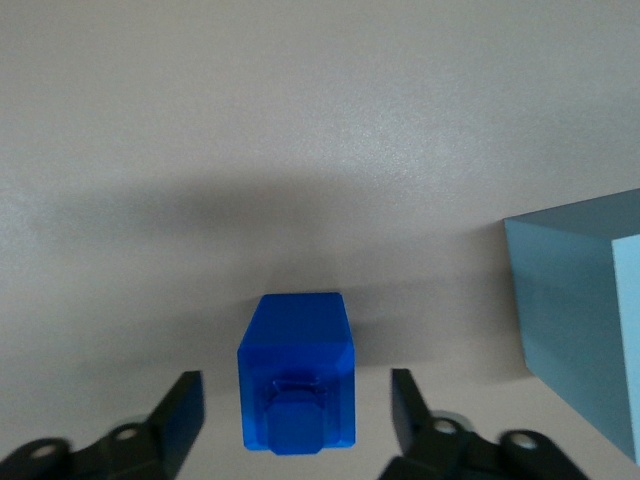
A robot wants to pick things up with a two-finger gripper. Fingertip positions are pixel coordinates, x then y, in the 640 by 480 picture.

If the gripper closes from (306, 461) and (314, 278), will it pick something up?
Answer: Yes

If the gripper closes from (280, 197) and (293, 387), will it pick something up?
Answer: No

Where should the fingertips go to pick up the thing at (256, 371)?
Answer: [[220, 377], [377, 374]]

